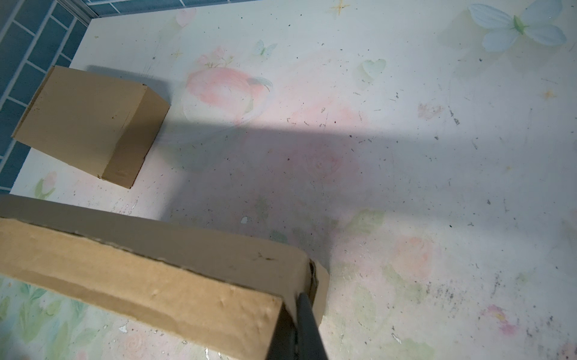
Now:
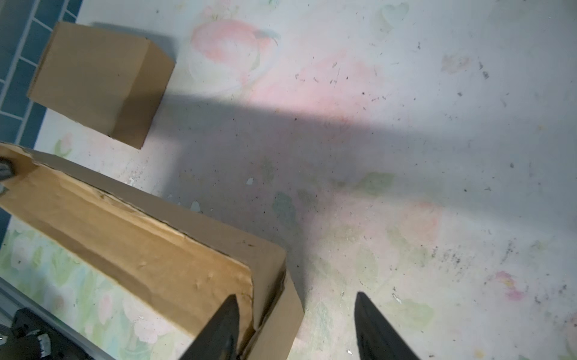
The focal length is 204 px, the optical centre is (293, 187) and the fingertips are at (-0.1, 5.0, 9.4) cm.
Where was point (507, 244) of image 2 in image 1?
[494, 277]
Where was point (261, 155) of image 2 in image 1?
[255, 194]
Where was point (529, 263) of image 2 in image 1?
[516, 295]
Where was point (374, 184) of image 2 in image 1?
[366, 221]
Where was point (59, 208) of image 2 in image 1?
[41, 251]
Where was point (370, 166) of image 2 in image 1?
[361, 203]
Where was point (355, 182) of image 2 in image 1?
[348, 220]
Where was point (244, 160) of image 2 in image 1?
[238, 199]
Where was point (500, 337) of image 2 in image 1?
out of view
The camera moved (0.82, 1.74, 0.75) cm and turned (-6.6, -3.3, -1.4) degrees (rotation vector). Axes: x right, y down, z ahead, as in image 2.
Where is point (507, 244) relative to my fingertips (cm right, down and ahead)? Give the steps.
Match in image 1: (494, 277)
Lens distortion: small, but non-square pixels can throw off triangulation
Depth ≈ 20.8 cm
Right of the camera ≈ 21.9 cm
Down from the camera ≈ 5.3 cm
From the fingertips = (right, down, depth) - fingertips = (21.9, 5.3, 20.8) - (-0.1, 5.0, 9.4) = (22.0, 0.3, 11.4) cm
Would closing now pinch that exact spot? no
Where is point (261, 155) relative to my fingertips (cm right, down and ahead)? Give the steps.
Match in image 1: (255, 194)
Lens distortion: small, but non-square pixels can throw off triangulation
Depth ≈ 30.0 cm
Right of the camera ≈ -4.7 cm
Down from the camera ≈ -4.4 cm
From the fingertips = (right, down, depth) - fingertips = (-4.7, -4.4, 30.0) - (-0.1, 5.0, 9.4) = (-4.6, -9.4, 20.6) cm
Would closing now pinch that exact spot? no
